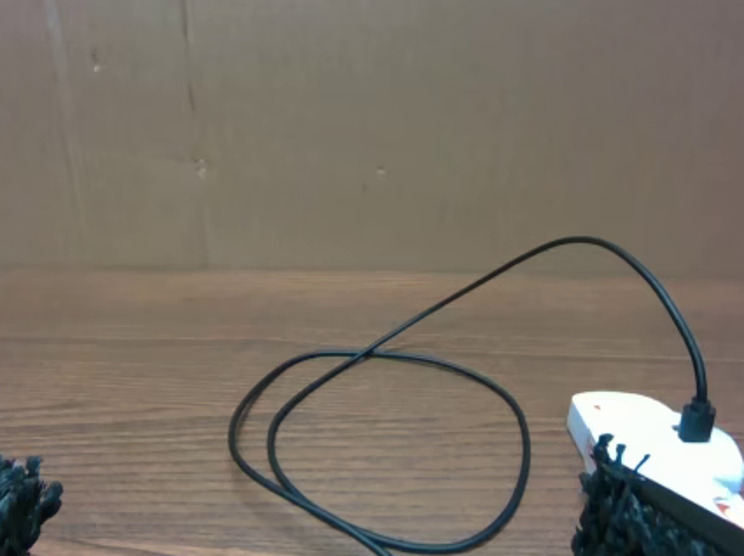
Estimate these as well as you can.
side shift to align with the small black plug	Right by 19 centimetres.
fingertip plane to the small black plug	16 centimetres.
